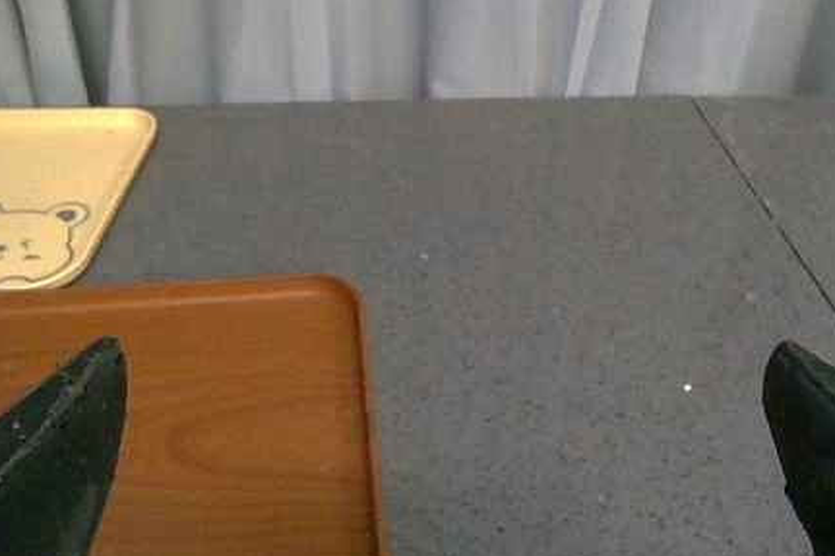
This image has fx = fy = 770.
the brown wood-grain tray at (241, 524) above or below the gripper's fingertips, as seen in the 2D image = below
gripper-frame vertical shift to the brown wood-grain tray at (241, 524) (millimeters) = 232 down
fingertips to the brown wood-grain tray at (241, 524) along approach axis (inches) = 6
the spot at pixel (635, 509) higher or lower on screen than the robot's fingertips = lower
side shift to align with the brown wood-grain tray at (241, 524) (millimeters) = 72 left
